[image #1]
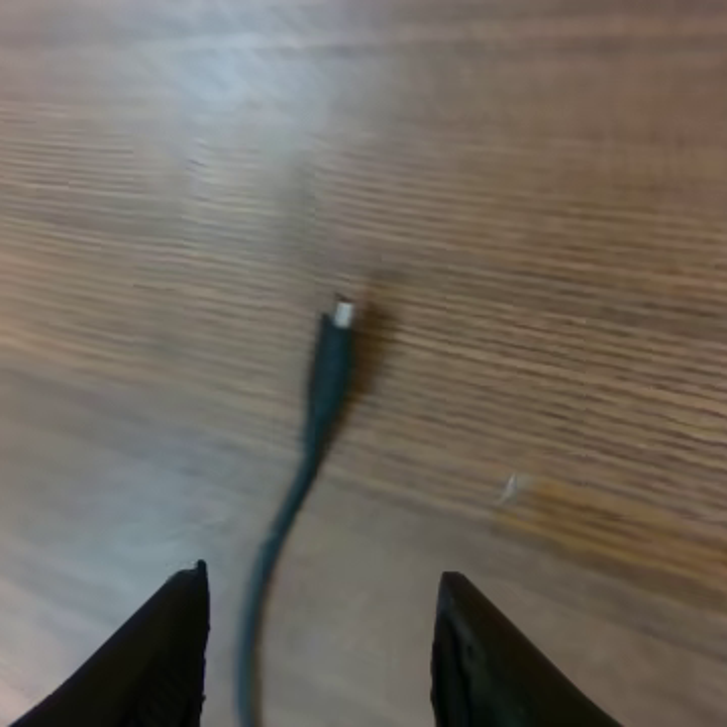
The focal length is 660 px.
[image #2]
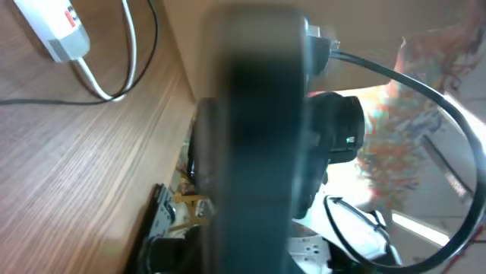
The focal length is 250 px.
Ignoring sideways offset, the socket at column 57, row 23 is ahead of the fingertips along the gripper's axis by 10.2 inches.
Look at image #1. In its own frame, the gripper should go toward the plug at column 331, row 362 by 0.1 inches right and 0.1 inches up.
